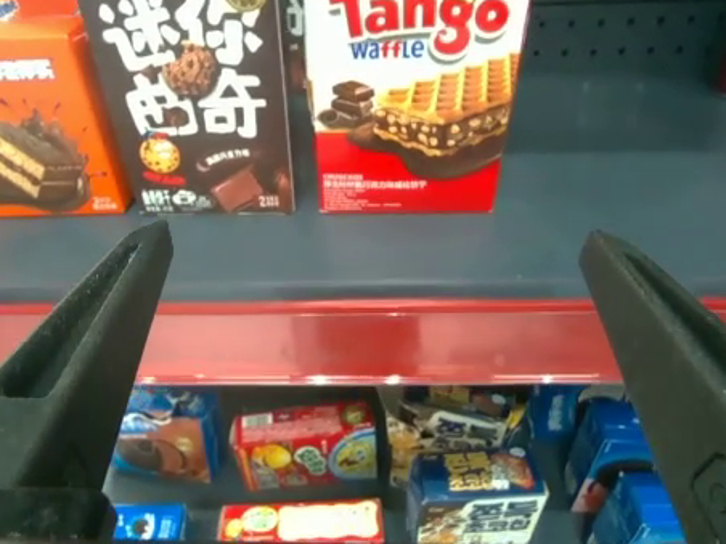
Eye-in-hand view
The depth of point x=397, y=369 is 25.4 cm.
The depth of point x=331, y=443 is 55.5 cm.
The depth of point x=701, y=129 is 39.0 cm.
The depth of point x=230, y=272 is 25.7 cm.
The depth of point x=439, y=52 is 24.4 cm.
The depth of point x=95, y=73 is 25.6 cm.
